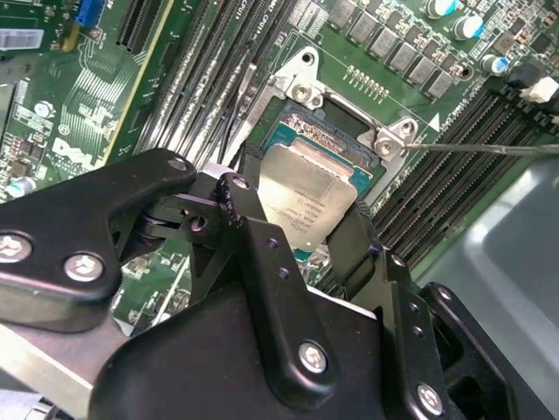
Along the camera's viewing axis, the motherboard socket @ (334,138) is 0.159 m out.
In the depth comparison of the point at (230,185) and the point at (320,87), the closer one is the point at (230,185).
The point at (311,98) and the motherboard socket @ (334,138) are 0.021 m apart.
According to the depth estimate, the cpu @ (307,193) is 0.147 m from the camera.
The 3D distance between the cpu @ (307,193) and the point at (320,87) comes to 0.049 m.
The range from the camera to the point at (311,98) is 0.153 m.
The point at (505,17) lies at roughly 0.142 m from the camera.
